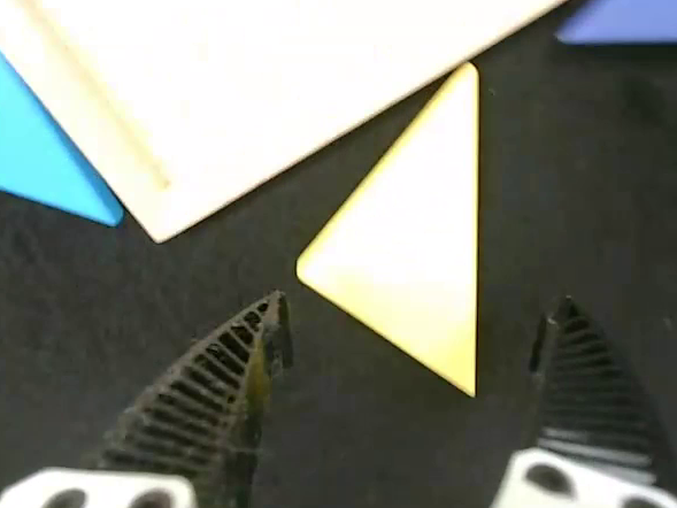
How much more remote from the camera is the yellow triangle seen at (412, 248) than the spot at (577, 323)? [m] Just the number.
=> 0.042
How far is the spot at (625, 90) from me, looking through this camera? [m] Just the number.
=> 0.133
the spot at (436, 502) vs the spot at (176, 251), which is further away
=> spot at (436, 502)
What's the z-distance of the spot at (170, 190) from the camera? [m] Just the number.
=> 0.140
Please report the distance between the lens and the spot at (453, 172). [m] Just the number.
=> 0.141
